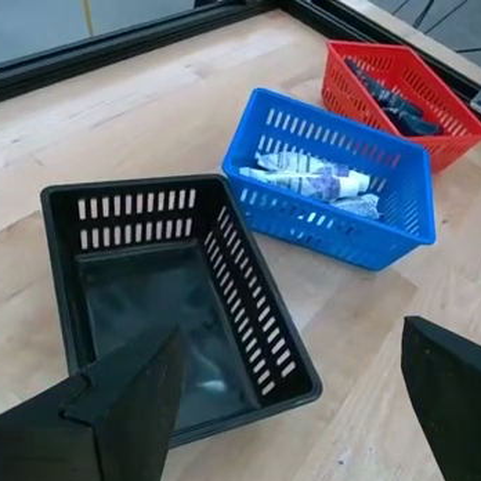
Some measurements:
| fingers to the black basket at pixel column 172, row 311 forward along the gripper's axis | 15.6cm. |
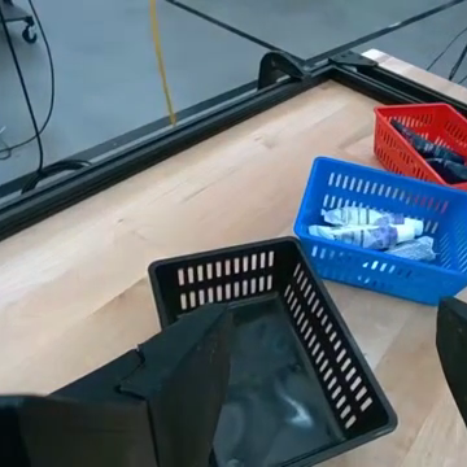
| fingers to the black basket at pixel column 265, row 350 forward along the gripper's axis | 16.7cm. |
